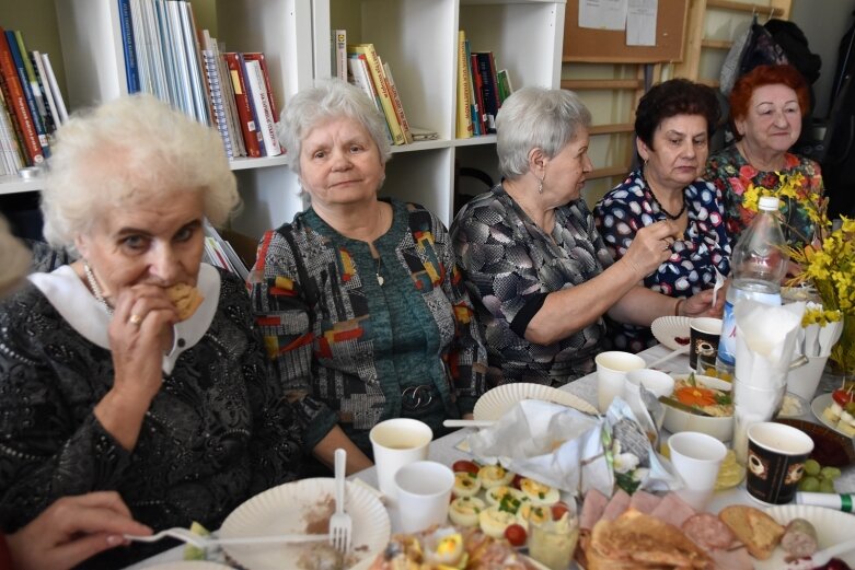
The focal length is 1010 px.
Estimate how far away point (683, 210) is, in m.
2.07
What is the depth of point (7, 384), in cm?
111.6
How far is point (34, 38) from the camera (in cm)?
163.4
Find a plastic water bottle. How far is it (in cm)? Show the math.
Pixel: (753, 272)
Edge pixels: (723, 369), (777, 200)
Span in the image = √((777 − 723)² + (369 − 200)²) = 177 px
Actual span ≈ 27.7 cm
Distance = focal length × actual span / span in the image = 1010 × 27.7 / 177 = 158.1 cm
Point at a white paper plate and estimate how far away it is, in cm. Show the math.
Pixel: (297, 518)
Edge pixels: (220, 531), (384, 511)
Span in the image = √((384 − 220)² + (531 − 511)²) = 165 px
Actual span ≈ 17.9 cm
Distance = focal length × actual span / span in the image = 1010 × 17.9 / 165 = 109.6 cm
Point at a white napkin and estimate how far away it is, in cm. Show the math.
Pixel: (765, 341)
Edge pixels: (758, 386), (772, 305)
Span in the image = √((772 − 758)² + (386 − 305)²) = 82 px
Actual span ≈ 9.9 cm
Distance = focal length × actual span / span in the image = 1010 × 9.9 / 82 = 121.9 cm
